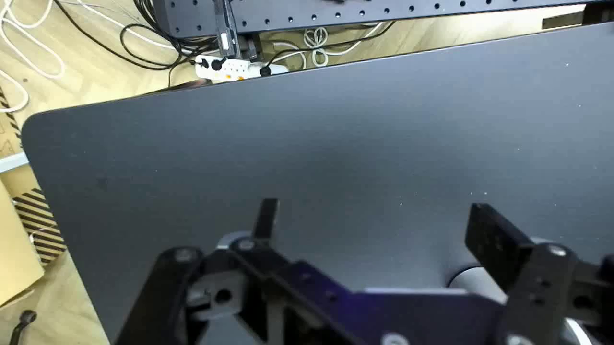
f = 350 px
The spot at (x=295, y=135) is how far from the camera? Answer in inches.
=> Around 20.2 in
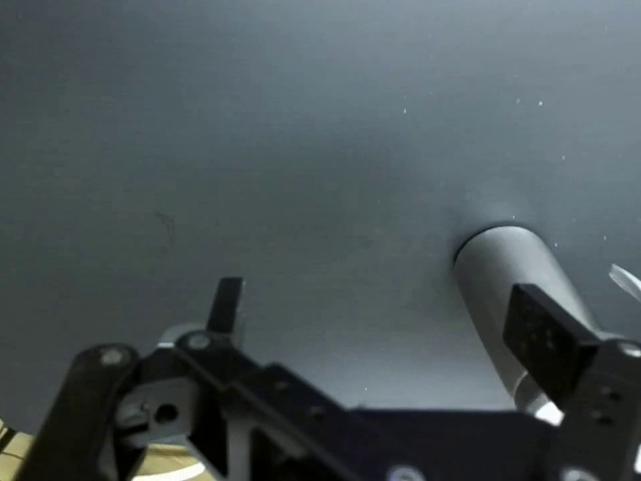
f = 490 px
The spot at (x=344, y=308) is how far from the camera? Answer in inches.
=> Around 23.1 in
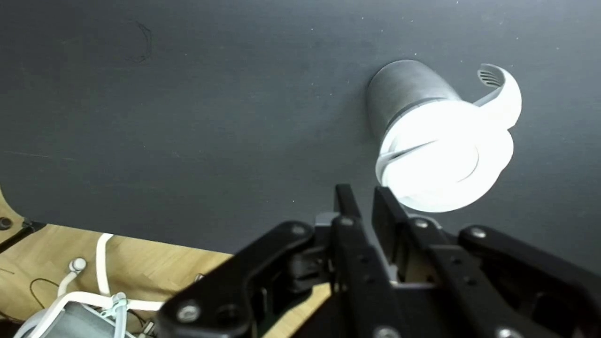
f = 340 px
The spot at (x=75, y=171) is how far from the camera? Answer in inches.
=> Around 23.8 in
